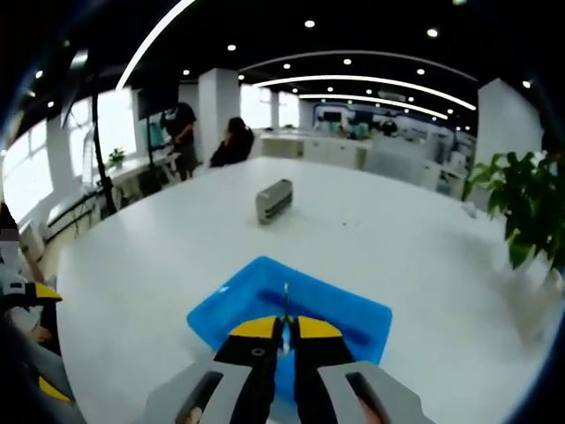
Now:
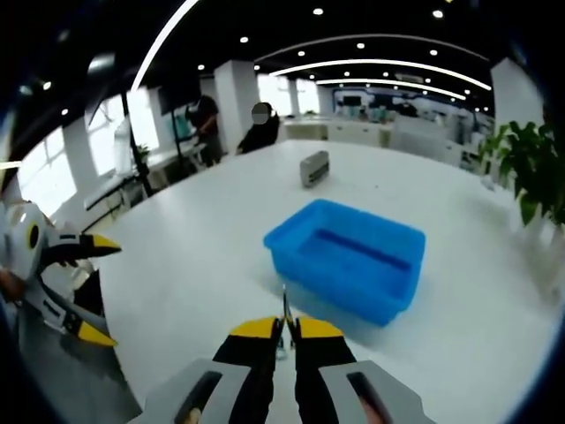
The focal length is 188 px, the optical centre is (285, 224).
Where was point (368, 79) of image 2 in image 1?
[351, 95]
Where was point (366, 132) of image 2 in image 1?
[343, 150]
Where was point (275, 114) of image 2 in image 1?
[249, 129]
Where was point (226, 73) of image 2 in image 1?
[209, 81]
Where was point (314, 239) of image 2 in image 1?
[256, 304]
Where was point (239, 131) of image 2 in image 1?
[215, 141]
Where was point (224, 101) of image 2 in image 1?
[204, 109]
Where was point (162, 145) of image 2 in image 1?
[138, 150]
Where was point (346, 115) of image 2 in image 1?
[325, 130]
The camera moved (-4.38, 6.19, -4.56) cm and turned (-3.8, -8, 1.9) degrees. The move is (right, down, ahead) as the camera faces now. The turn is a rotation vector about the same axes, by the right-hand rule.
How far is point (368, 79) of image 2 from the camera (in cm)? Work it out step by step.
In image 1: (351, 95)
Lens distortion: too large to triangulate
Estimated depth ≈ 374.8 cm
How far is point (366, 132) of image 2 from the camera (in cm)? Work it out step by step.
In image 1: (343, 150)
Lens distortion: too large to triangulate
Estimated depth ≈ 215.5 cm
